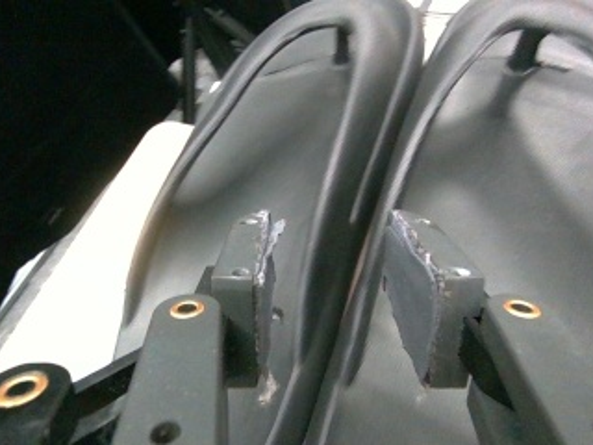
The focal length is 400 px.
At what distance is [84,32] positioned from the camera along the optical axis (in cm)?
91.5

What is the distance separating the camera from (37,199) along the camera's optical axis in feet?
3.267

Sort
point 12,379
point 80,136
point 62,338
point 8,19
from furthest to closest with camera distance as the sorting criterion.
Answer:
1. point 80,136
2. point 8,19
3. point 62,338
4. point 12,379

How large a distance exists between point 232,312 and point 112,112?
3.671ft

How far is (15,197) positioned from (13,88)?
0.841ft

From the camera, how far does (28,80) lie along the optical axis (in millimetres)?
868

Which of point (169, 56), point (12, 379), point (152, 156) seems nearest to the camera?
point (12, 379)

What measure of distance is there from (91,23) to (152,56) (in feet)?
0.574

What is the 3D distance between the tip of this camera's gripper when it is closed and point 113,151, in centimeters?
112.8

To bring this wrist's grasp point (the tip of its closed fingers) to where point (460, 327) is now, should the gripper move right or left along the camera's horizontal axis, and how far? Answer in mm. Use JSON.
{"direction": "right", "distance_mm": 23}

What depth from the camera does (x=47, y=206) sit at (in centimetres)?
102.4

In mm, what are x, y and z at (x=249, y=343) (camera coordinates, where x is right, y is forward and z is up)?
(-9, 80, -24)

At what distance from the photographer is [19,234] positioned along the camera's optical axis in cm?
99.8

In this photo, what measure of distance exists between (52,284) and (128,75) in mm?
749

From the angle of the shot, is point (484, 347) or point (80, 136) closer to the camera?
point (484, 347)

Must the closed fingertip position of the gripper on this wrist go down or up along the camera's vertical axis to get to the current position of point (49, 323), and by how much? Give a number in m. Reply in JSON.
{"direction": "down", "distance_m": 0.104}

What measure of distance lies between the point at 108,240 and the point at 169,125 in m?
0.168

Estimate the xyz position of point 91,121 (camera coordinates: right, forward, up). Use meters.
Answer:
(-0.518, 1.016, 0.256)

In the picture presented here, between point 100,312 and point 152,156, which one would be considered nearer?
point 100,312

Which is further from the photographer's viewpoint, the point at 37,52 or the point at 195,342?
the point at 37,52

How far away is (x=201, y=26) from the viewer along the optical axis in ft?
3.435

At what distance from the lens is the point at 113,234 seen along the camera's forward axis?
1.543 feet

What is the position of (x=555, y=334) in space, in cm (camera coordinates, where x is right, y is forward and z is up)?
(4.3, 6.6, -1.9)

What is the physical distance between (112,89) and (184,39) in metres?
0.235

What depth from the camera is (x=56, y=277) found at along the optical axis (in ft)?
1.527

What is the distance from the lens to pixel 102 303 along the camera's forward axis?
16.91 inches

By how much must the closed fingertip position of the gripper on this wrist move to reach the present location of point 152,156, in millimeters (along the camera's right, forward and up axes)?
(-190, 396, 90)
